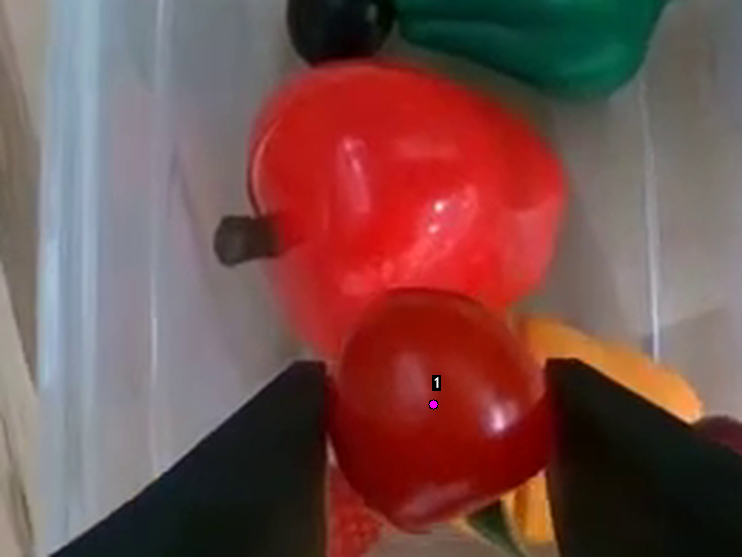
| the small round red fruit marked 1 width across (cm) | 2.3 |
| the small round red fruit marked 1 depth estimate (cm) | 9.0 |
